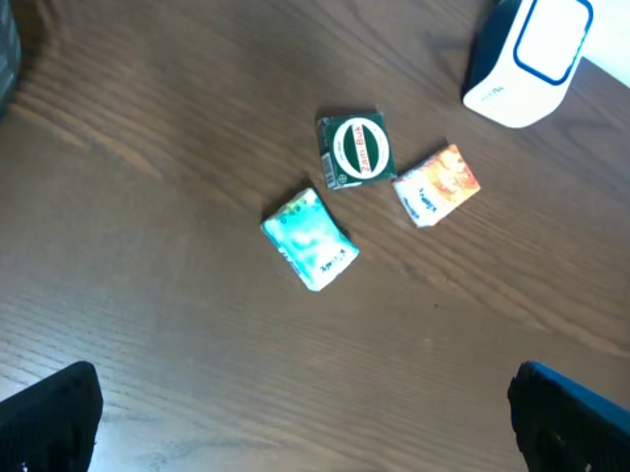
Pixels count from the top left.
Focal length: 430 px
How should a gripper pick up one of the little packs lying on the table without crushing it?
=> Gently, by its opposite sides
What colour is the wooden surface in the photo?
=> Brown
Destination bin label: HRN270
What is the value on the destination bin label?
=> HRN270
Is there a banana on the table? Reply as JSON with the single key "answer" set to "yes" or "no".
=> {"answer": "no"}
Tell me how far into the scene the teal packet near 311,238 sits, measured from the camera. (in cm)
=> 36.1 centimetres.
